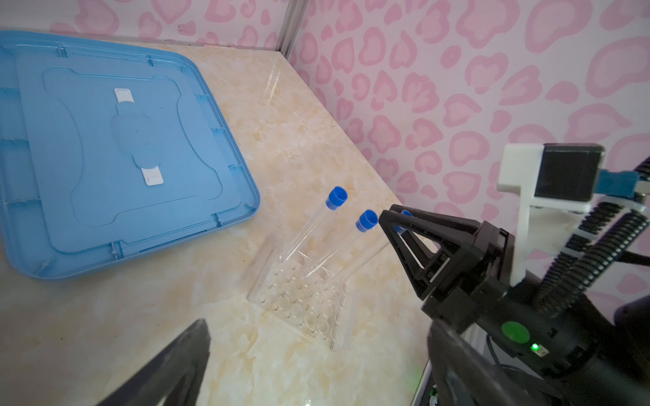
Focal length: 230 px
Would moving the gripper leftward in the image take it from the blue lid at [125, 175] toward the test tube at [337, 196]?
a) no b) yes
a) no
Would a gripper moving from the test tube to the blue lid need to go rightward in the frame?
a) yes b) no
b) no
